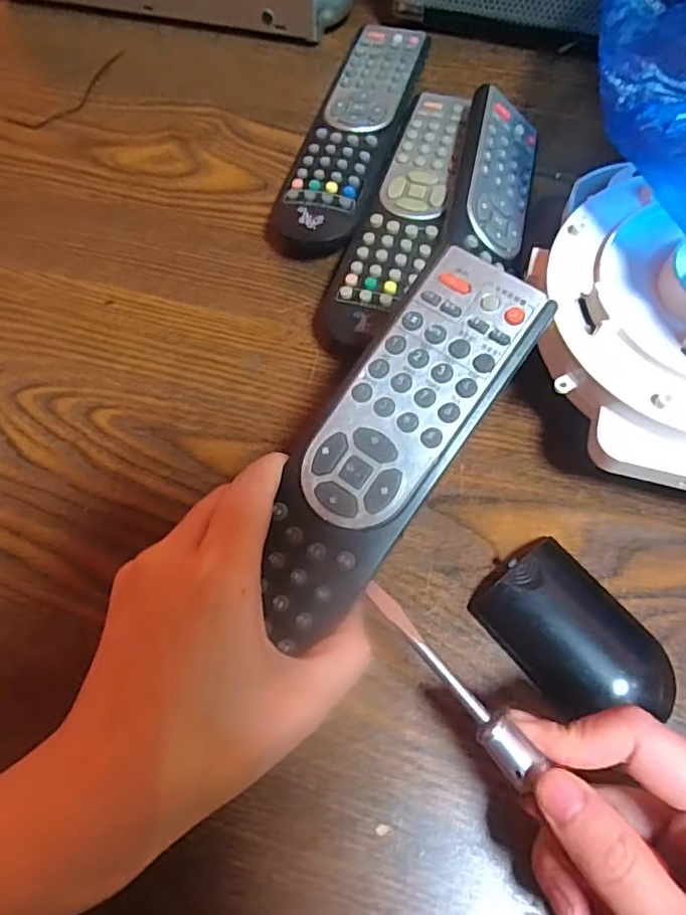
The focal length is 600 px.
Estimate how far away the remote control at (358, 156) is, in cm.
36.2
